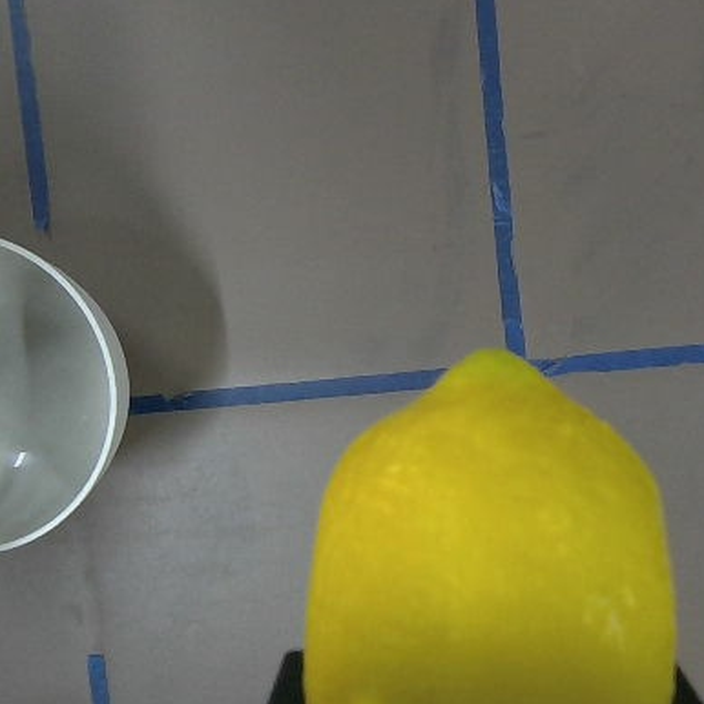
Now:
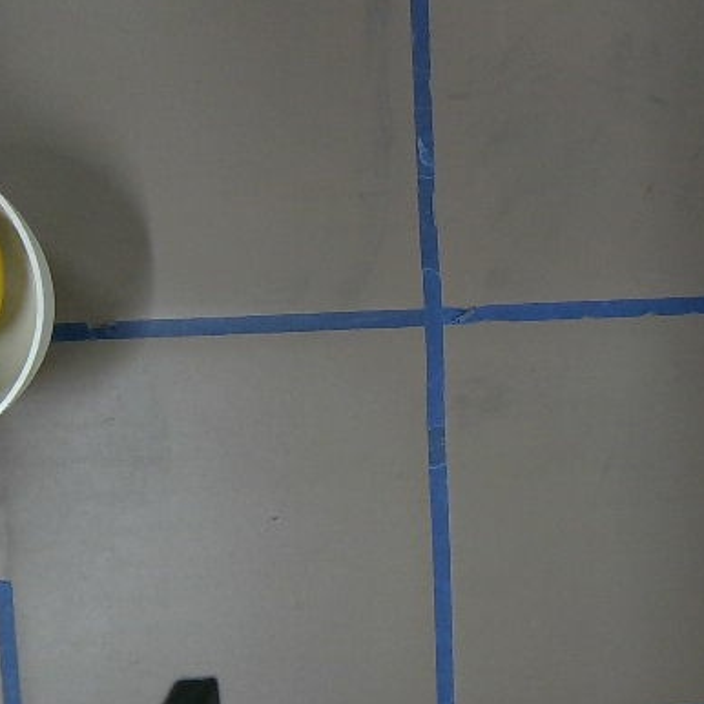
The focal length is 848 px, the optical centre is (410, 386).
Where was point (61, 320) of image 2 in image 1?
[136, 393]
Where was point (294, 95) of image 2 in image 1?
[360, 148]
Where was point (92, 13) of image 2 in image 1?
[151, 79]
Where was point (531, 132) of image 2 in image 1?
[615, 168]
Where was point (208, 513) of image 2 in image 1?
[294, 583]
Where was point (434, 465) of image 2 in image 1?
hidden
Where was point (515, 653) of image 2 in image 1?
out of view
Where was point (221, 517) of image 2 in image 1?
[307, 586]
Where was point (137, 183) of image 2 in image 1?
[206, 250]
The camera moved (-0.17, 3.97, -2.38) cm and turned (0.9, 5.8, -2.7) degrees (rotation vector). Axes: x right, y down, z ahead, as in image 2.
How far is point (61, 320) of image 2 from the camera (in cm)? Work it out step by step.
In image 1: (136, 393)
Lens distortion: small
With the camera's turn undone = (136, 393) rotated by (-0.9, -5.8, 2.7) degrees = (37, 391)
Parallax in y = 391 - 320 = 71 px
Pixels from centre = 391 - 386 = 5 px
Depth = (focal length · move down - pixels from centre · move ahead) / parallax = (848 · 3.97 - 5 · (-2.38)) / 71 = (3366.56 - (-11.9)) / 71 = 3378.46 / 71 = 47.6 cm
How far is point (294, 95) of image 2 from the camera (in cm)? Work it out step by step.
In image 1: (360, 148)
Lens distortion: small
With the camera's turn undone = (360, 148) rotated by (-0.9, -5.8, 2.7) degrees = (285, 156)
Parallax in y = 156 - 95 = 61 px
Pixels from centre = 156 - 386 = -230 px
Depth = (focal length · move down - pixels from centre · move ahead) / parallax = (848 · 3.97 - (-230) · (-2.38)) / 61 = (3366.56 - 547.4) / 61 = 2819.16 / 61 = 46.2 cm
